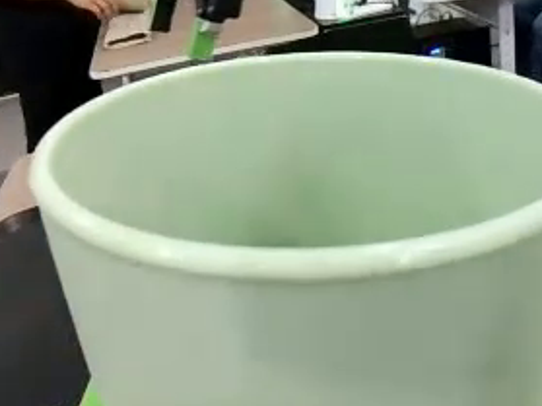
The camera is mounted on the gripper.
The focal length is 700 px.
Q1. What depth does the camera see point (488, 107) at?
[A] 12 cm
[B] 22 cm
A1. [A] 12 cm

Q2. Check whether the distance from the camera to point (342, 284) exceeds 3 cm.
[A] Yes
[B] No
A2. [A] Yes

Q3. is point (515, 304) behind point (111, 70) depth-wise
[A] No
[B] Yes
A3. [A] No

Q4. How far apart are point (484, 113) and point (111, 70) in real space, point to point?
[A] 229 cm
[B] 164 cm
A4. [B] 164 cm

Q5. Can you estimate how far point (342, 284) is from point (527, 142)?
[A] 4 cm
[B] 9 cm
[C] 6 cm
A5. [C] 6 cm

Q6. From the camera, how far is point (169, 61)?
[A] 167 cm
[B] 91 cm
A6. [A] 167 cm

